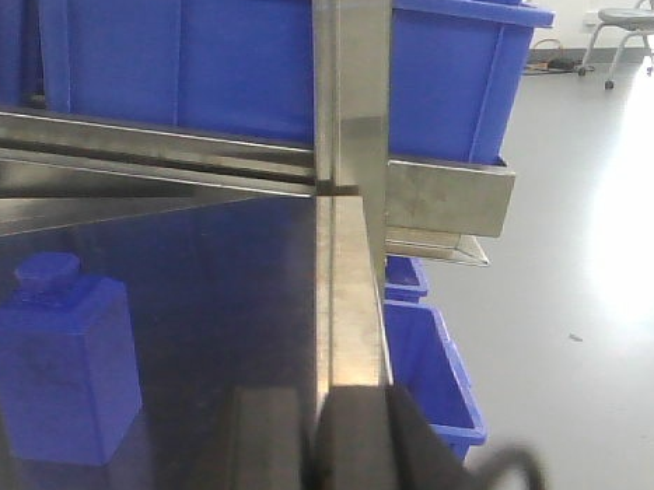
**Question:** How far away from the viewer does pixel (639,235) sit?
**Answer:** ~231.9 centimetres

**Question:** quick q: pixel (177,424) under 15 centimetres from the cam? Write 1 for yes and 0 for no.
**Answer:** 0

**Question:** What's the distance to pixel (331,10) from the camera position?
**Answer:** ~53.9 centimetres

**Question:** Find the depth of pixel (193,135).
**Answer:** ~62.7 centimetres

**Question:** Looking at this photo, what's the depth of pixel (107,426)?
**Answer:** ~29.5 centimetres

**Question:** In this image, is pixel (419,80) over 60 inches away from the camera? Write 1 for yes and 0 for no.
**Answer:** 0

